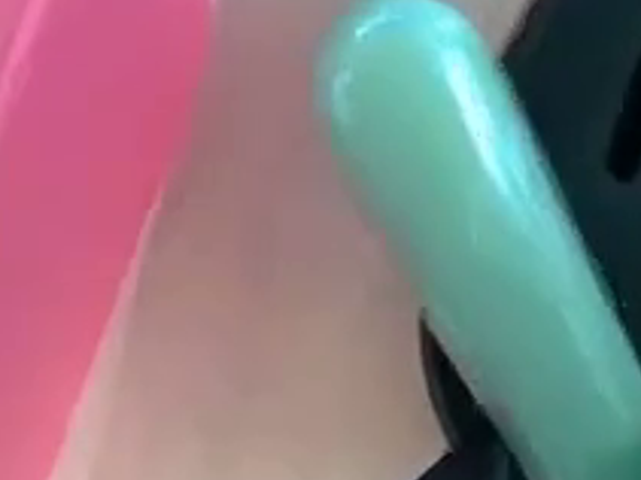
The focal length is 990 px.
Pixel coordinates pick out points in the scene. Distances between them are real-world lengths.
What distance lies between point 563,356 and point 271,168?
5.4 centimetres

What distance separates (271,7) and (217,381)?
49mm

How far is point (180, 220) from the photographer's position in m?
0.136

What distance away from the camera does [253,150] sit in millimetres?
134

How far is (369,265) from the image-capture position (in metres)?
0.133

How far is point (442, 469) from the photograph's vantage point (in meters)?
0.092

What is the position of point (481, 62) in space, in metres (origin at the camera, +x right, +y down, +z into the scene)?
(0.014, -0.016, 0.087)

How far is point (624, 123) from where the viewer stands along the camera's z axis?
0.104 m

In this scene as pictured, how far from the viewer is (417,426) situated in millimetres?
135

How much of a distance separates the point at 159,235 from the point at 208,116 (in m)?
0.017

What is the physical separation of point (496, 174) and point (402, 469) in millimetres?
61

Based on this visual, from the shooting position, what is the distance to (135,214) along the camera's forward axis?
5.37 inches

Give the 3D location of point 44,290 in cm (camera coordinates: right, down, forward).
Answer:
(-3.5, 0.7, 13.9)

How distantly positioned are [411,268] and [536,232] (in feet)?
0.040

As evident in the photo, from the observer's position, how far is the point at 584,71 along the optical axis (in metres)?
0.104

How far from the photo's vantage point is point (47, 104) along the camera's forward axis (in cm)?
13.7

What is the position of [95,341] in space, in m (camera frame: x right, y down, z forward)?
(-0.029, 0.014, 0.139)

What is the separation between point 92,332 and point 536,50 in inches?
2.78
